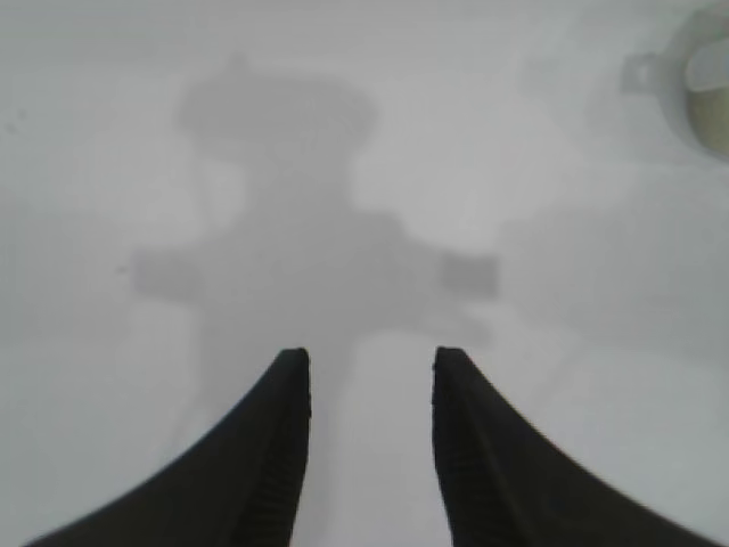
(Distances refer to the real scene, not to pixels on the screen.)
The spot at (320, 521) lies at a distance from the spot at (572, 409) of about 13.9 centimeters.
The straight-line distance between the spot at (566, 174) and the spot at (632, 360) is 9.6 centimeters.
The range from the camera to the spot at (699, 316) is 28.4 centimeters.
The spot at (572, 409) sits 29.1 centimeters from the camera.
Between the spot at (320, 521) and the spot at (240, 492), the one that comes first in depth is the spot at (240, 492).
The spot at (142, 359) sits 29.3 centimeters from the camera.
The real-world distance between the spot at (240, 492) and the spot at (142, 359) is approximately 24.3 centimeters.
